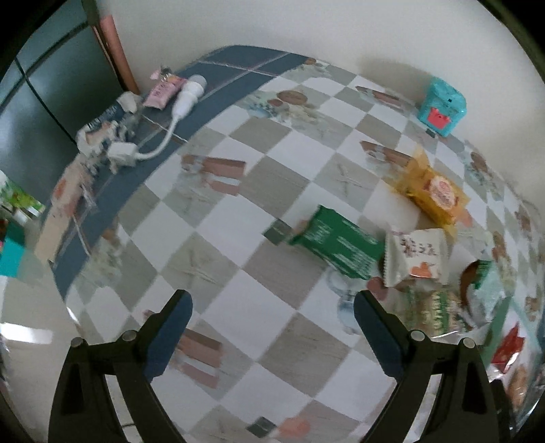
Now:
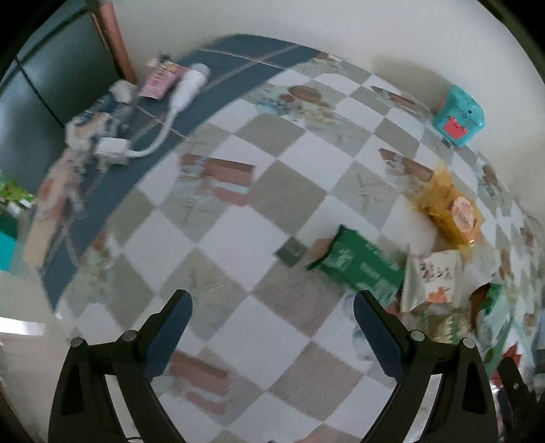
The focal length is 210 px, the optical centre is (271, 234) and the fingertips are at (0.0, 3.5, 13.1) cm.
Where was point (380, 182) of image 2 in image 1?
[361, 170]
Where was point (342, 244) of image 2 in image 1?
[320, 220]
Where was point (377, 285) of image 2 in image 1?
[355, 256]
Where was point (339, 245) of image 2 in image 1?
[318, 222]
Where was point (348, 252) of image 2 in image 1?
[326, 227]
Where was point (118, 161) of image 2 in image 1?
[127, 163]
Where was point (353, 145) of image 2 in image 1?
[334, 139]
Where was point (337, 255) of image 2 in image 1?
[316, 230]
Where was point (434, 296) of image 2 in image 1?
[418, 271]
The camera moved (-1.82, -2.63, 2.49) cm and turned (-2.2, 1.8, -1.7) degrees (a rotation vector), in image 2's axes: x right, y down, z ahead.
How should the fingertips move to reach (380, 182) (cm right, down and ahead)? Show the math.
In image 1: (361, 170)
Lens distortion: too large to triangulate
Estimated depth ~ 21.1 cm
Right of the camera ~ 12.5 cm
Down from the camera ~ -5.9 cm
From the fingertips = (right, down, depth) - fingertips = (12.5, -5.9, 21.1) - (0.0, 3.5, 13.1) = (12.5, -9.4, 8.0) cm
Would the fingertips close on that exact spot? no
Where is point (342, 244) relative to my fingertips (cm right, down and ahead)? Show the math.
In image 1: (320, 220)
Lens distortion: small
With the camera's turn undone = (320, 220) rotated by (2.2, -1.8, 1.7) degrees = (314, 213)
Parallax in y = 213 - 244 = -31 px
Pixels from centre = 213 - 234 = -21 px
Depth = (focal length * move down - pixels from centre * move ahead) / parallax = (210 * (-2.63) - (-21) * 2.49) / (-31) = (-552.3 - (-52.29)) / (-31) = -500.01 / (-31) = 16.1 cm
Right of the camera ~ 5.7 cm
Down from the camera ~ 0.8 cm
From the fingertips = (right, down, depth) - fingertips = (5.7, 0.8, 16.1) - (0.0, 3.5, 13.1) = (5.7, -2.7, 3.0) cm
Would the fingertips close on that exact spot? no
